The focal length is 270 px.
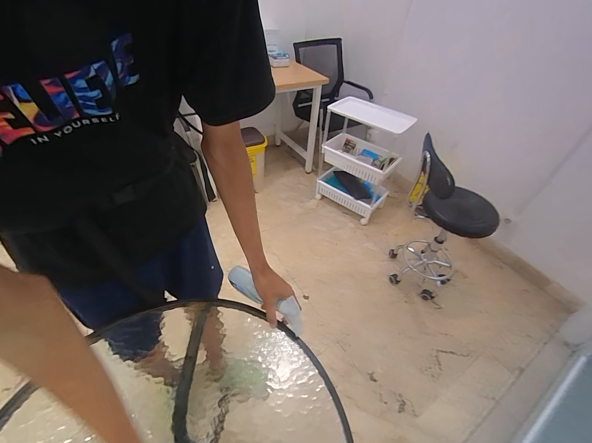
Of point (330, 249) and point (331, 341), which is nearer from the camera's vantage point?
point (331, 341)

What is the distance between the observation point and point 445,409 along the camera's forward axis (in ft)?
3.525

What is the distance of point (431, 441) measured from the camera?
991mm

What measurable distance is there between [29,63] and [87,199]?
18.0 centimetres

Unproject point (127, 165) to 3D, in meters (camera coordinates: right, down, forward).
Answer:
(-0.251, -0.084, 0.398)

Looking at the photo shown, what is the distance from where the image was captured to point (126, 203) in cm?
43.0

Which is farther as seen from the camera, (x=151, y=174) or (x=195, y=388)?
(x=195, y=388)

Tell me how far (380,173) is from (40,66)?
4.728ft

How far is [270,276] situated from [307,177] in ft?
5.371

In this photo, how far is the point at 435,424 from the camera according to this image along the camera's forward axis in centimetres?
103.2

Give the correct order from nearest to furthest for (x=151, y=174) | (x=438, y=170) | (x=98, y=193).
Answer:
(x=98, y=193), (x=151, y=174), (x=438, y=170)

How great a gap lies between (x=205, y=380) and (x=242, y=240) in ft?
0.870

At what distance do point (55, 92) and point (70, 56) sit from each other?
0.248m

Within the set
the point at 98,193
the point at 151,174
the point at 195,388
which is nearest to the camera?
the point at 98,193

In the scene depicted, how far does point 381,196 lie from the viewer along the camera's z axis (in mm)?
1767

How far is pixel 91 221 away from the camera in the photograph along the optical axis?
390 mm

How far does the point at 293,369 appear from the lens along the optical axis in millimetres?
507

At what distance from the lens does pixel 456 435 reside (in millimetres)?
1009

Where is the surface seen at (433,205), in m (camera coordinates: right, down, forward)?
(0.589, -0.070, 1.143)

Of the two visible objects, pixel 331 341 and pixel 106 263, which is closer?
pixel 106 263

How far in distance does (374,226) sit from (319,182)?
18.96 inches

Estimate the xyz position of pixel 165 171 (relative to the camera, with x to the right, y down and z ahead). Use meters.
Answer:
(-0.227, -0.088, 0.466)

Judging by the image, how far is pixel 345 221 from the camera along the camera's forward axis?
1822mm
